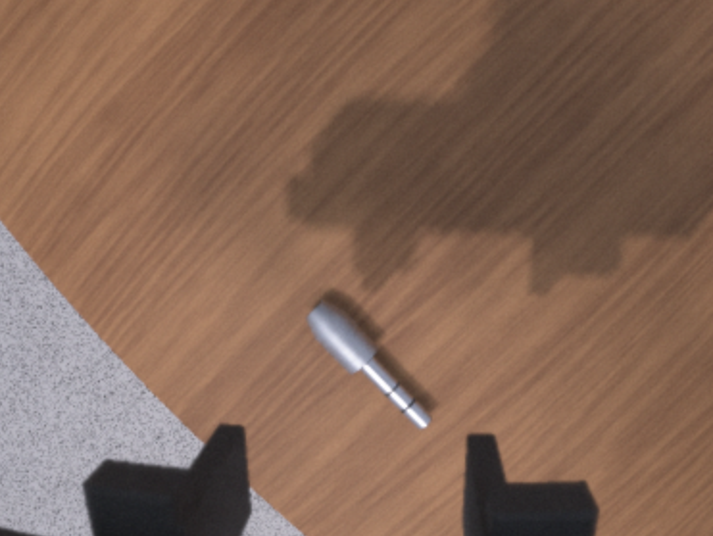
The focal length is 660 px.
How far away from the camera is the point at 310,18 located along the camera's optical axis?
0.203m

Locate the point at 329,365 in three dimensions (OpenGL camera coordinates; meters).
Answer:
(-0.009, -0.033, -0.219)

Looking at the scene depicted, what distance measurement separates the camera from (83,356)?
123.7 cm

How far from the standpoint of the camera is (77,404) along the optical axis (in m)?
1.255

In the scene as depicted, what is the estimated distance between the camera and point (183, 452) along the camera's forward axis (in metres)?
1.245

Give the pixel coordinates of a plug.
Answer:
(358,356)

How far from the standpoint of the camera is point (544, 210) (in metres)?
0.204

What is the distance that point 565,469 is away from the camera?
216mm

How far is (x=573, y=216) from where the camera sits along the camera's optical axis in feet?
0.668

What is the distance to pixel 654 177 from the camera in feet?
0.653

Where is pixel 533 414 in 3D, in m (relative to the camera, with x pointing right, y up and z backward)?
(0.060, -0.050, -0.215)
